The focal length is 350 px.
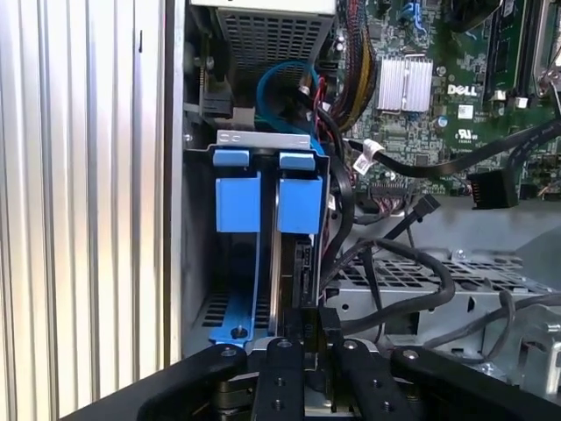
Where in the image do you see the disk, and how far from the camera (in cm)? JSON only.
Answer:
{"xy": [294, 263], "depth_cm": 17.7}

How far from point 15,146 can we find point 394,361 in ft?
1.156

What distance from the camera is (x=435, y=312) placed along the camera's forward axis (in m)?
0.241

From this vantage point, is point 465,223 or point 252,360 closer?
point 252,360

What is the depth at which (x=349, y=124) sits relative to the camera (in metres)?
0.241

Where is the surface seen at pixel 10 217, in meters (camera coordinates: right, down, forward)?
(-0.246, 0.003, 0.312)

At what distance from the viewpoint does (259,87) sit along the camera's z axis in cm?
22.1

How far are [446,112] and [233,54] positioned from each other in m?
0.199

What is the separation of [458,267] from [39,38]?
418 mm

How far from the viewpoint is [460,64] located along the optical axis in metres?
0.295

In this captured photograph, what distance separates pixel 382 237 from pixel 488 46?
0.614ft

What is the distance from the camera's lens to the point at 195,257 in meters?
0.210

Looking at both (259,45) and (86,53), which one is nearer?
(259,45)

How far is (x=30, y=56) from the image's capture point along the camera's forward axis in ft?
0.976

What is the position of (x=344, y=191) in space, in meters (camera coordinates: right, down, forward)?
(0.036, -0.013, 0.200)

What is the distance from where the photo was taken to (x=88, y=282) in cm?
32.5

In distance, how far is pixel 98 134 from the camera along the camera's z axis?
1.014ft

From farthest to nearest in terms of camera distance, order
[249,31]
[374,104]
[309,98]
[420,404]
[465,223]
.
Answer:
[465,223], [374,104], [309,98], [249,31], [420,404]
